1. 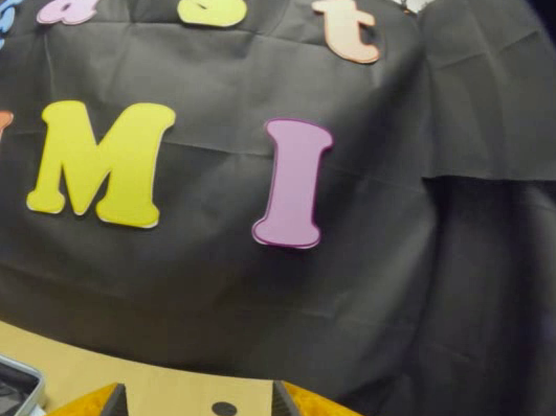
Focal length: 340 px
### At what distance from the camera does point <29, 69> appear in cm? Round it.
About 69 centimeters from the camera.

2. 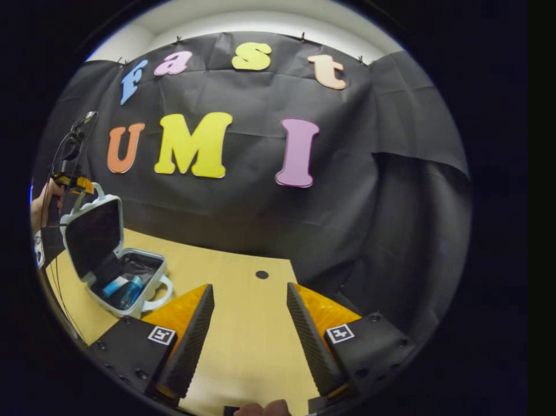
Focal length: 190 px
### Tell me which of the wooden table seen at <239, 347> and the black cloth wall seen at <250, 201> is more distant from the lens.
The black cloth wall sits farther back.

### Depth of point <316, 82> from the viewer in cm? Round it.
Point <316, 82> sits about 66 centimeters away.

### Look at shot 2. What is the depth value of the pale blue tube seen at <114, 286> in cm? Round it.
Depth: 35 centimeters.

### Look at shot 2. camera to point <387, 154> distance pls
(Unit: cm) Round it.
Looks like 75 centimeters.

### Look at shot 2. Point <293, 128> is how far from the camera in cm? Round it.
Depth: 67 centimeters.

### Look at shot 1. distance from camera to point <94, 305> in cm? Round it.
Roughly 63 centimeters.

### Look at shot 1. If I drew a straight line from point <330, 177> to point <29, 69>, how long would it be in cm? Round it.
The distance is about 91 centimeters.

